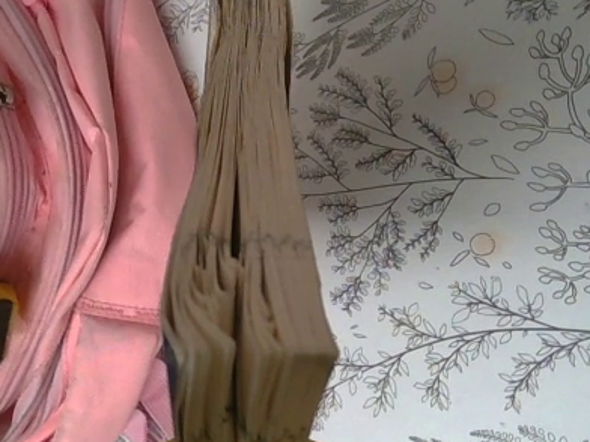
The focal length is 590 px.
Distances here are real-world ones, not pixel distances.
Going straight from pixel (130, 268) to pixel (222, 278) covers 0.220 m.
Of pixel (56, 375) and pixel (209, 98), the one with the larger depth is pixel (56, 375).
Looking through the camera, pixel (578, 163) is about 0.217 m away.
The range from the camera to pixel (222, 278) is 0.061 m.
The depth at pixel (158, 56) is 0.288 m.
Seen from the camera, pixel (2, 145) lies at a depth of 0.269 m.
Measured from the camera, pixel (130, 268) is 0.269 m away.
